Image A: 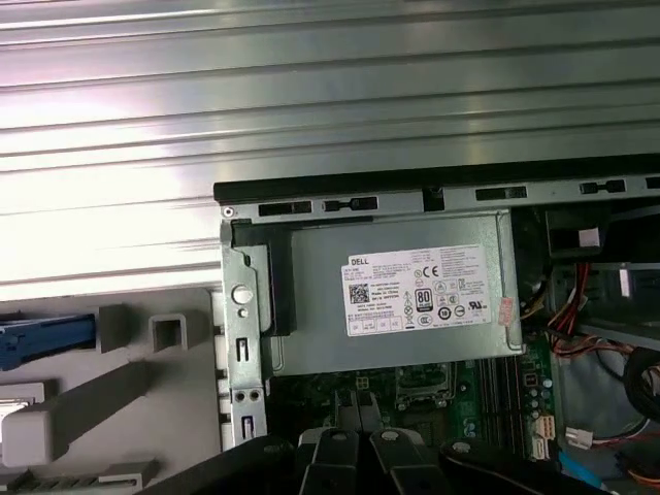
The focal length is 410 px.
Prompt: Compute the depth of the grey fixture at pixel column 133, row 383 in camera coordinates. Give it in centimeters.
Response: 33.8 centimetres

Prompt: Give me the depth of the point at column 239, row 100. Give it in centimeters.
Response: 37.9 centimetres

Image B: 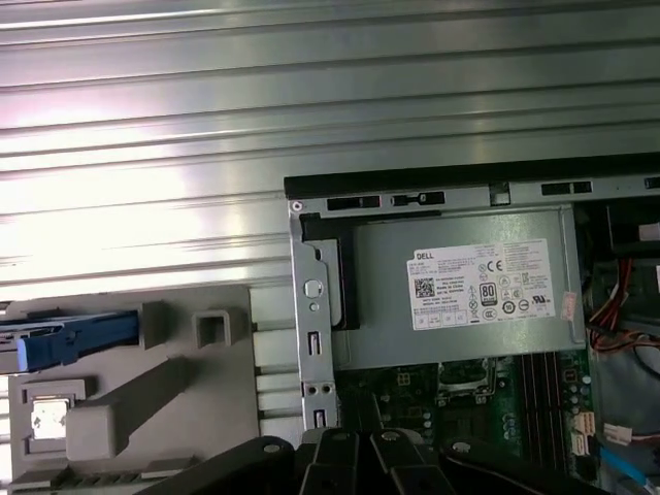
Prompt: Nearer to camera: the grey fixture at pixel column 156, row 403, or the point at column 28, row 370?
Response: the point at column 28, row 370

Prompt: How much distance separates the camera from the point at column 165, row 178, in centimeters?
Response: 37.5 centimetres

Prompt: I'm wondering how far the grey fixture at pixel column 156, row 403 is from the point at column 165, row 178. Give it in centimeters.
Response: 19.7 centimetres

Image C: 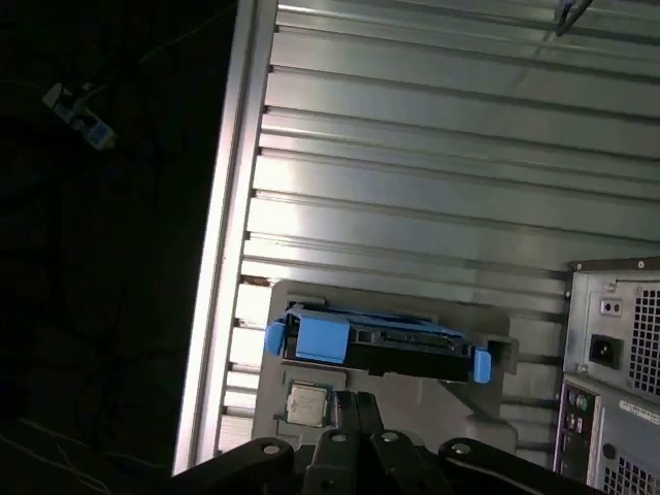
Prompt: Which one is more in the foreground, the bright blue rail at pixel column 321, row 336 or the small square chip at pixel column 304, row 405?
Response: the bright blue rail

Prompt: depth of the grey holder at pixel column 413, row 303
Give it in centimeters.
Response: 37.1 centimetres

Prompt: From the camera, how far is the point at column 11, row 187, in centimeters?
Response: 115.0 centimetres

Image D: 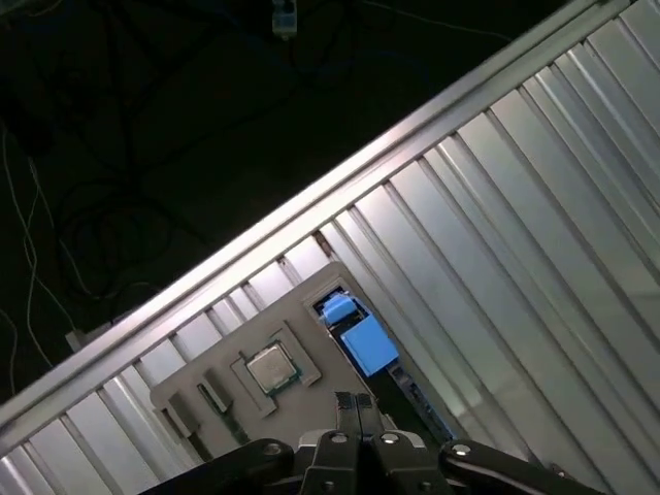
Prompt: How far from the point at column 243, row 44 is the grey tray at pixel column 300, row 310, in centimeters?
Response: 109.5 centimetres

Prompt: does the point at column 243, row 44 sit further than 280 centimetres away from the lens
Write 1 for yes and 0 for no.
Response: 0

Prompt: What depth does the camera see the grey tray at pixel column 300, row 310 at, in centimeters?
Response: 36.2 centimetres

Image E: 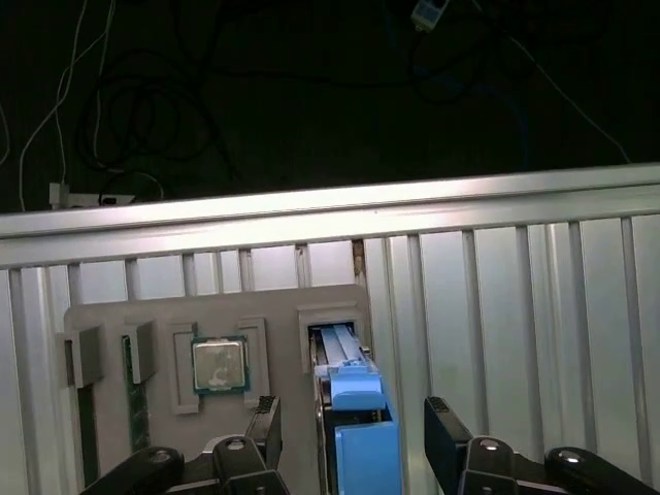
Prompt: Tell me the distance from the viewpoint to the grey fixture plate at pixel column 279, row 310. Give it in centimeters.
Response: 27.9 centimetres

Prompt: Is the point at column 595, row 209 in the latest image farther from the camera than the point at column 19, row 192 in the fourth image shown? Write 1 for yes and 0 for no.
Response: 0

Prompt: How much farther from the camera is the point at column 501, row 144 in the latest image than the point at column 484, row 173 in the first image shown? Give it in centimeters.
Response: 93.1 centimetres

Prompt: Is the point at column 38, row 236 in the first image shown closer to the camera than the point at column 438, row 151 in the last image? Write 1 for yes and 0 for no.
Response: 1

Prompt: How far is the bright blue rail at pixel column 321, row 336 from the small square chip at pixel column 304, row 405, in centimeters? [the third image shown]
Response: 16.1 centimetres

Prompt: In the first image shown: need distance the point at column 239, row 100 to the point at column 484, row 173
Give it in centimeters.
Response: 25.7 centimetres

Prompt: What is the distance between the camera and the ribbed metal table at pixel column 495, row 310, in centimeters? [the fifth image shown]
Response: 29.4 centimetres

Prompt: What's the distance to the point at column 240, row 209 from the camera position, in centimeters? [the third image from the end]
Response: 37.3 centimetres

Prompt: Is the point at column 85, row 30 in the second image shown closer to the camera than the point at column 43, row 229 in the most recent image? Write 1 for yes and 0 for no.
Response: 0

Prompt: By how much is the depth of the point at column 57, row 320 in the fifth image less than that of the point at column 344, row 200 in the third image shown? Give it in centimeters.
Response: 9.8 centimetres

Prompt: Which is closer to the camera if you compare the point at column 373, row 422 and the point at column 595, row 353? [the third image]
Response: the point at column 373, row 422

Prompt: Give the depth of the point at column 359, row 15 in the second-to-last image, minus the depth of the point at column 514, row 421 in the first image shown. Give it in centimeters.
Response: 87.8 centimetres

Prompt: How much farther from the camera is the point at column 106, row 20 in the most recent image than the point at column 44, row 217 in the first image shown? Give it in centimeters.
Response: 70.9 centimetres

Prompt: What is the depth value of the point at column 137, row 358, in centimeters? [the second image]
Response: 36.0 centimetres

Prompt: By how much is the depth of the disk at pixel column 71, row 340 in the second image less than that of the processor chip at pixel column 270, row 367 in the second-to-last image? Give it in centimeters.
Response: 10.6 centimetres

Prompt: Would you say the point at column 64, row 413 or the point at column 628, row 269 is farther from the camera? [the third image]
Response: the point at column 64, row 413

